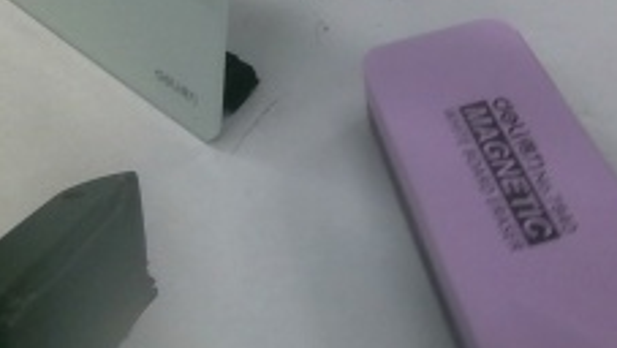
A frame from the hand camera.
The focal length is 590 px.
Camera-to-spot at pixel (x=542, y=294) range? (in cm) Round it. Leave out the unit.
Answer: 13
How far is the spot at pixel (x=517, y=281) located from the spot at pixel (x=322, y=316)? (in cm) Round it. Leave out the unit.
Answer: 6
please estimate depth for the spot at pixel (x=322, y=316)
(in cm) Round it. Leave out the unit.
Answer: 16
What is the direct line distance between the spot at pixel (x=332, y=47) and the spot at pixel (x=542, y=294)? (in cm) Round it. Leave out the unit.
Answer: 13
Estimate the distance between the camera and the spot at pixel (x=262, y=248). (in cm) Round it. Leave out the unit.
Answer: 18
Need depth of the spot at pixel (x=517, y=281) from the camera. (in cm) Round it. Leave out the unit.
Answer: 13
